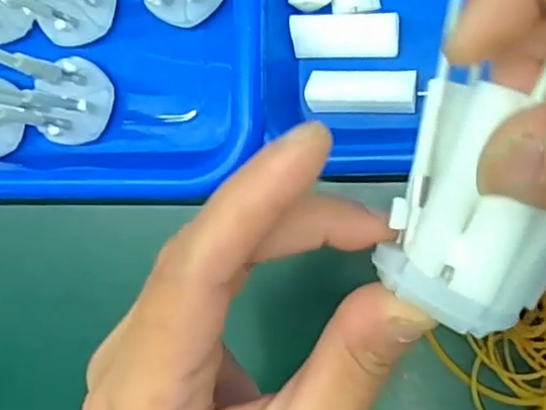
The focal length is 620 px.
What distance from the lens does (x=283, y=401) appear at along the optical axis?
0.533 feet

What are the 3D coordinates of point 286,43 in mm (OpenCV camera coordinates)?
(6, -69, 260)

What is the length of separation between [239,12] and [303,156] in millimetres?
135

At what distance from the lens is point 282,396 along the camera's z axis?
0.163 m

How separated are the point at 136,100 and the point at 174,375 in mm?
178

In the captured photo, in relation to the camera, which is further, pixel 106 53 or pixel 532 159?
pixel 106 53

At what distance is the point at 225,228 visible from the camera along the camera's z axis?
0.133 meters

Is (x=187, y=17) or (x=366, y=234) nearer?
(x=366, y=234)

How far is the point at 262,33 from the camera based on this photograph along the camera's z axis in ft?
0.820

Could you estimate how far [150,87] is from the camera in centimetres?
29.0

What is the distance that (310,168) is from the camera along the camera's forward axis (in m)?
0.135

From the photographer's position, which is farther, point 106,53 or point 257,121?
point 106,53

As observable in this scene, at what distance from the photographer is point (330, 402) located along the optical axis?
156 mm

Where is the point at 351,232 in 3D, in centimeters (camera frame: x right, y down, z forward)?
(2.0, 0.7, 15.7)

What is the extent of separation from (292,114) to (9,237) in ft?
0.667

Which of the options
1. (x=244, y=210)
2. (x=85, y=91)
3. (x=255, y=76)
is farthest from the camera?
(x=85, y=91)

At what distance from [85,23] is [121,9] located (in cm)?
1.8

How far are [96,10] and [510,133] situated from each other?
0.225 meters

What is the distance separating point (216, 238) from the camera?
133 millimetres

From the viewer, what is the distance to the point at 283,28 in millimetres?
259

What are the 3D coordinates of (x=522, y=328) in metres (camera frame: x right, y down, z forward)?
(0.096, 0.047, 0.235)

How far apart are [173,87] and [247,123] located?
5.8cm

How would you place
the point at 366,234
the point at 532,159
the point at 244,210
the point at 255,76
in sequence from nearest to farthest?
1. the point at 532,159
2. the point at 244,210
3. the point at 366,234
4. the point at 255,76
